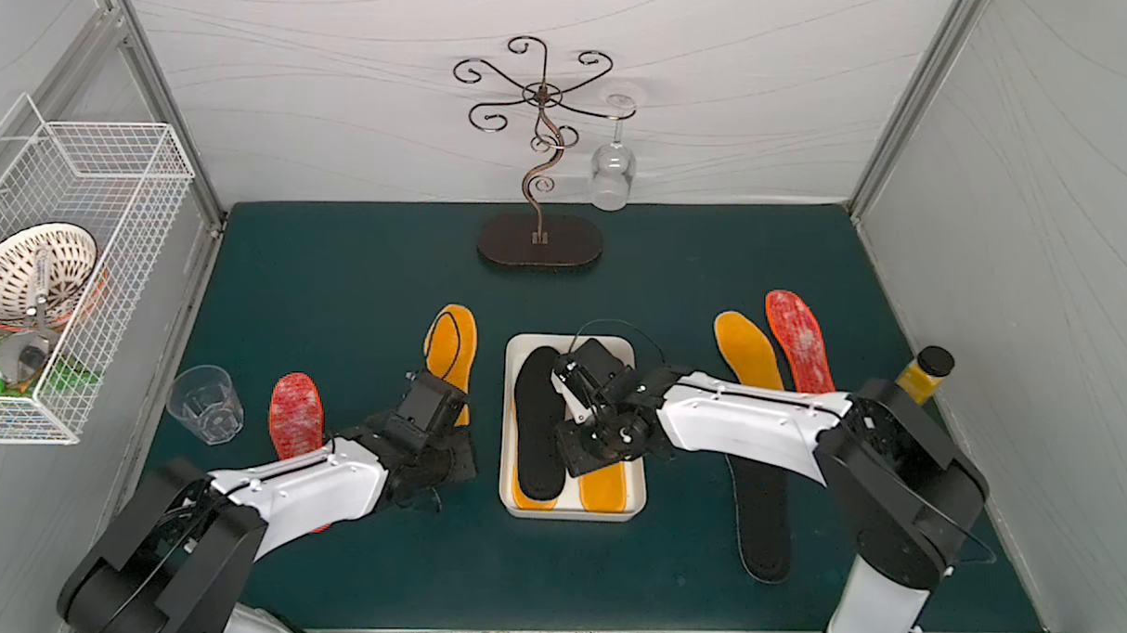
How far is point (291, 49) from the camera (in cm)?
102.7
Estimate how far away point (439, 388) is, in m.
0.722
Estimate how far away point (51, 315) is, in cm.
62.5
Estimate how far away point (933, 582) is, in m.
0.473
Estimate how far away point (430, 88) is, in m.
1.101
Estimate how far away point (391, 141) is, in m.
1.152
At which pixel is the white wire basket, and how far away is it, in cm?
(6, 312), 65.6 cm
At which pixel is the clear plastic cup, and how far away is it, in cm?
(203, 397), 95.7 cm
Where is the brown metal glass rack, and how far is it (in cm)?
(511, 242), 117.6 cm
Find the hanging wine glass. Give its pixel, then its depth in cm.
(614, 169), 99.6 cm
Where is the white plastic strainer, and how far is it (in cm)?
(36, 274), 65.3 cm
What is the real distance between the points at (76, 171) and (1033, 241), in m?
1.196
